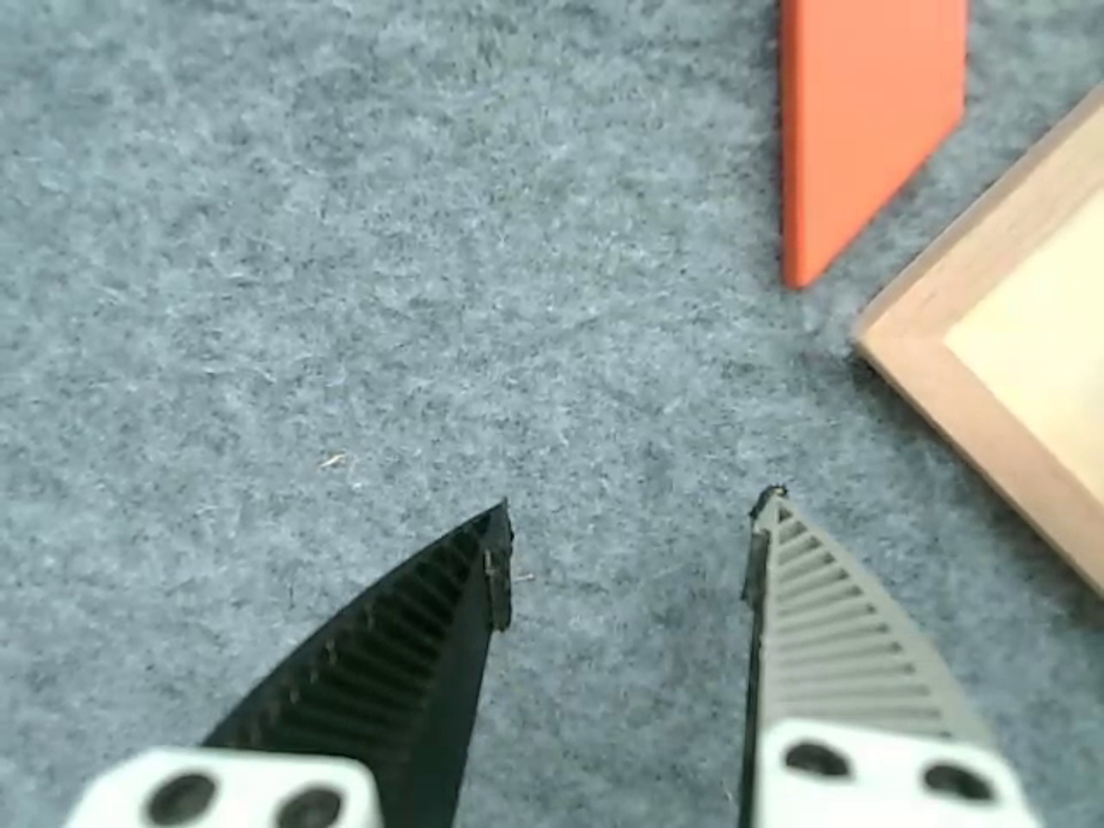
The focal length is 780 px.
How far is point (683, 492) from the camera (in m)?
0.142
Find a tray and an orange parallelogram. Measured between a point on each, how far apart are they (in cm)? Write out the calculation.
Tray: at (966, 295), depth: about 12.3 cm
Orange parallelogram: at (863, 104), depth: about 11.7 cm
Difference in the image plane: about 3.3 cm
Depth difference = 12.3 - 11.7 = 0.6 cm
Straight-line distance = sqrt(difference in the image plane^2 + depth difference^2) = sqrt(3.3^2 + 0.6^2) = 3.4 cm
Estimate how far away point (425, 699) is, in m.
0.089
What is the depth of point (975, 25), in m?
0.123
